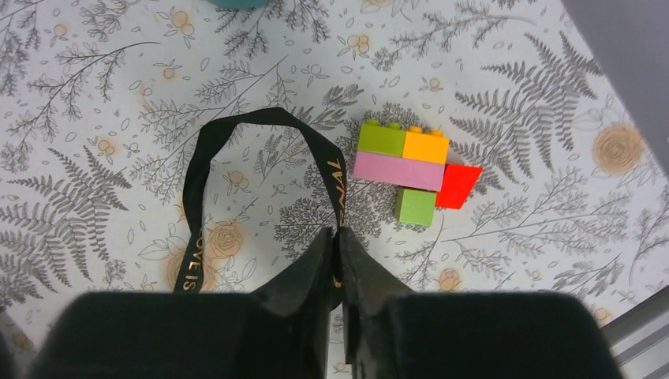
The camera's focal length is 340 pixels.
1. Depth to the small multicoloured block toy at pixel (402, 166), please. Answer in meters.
0.24
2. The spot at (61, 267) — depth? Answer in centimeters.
28
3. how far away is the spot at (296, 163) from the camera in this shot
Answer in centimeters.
27
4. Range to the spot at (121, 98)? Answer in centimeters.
27
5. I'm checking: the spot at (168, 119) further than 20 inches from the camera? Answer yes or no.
No.
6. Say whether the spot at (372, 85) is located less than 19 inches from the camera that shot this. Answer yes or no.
Yes.
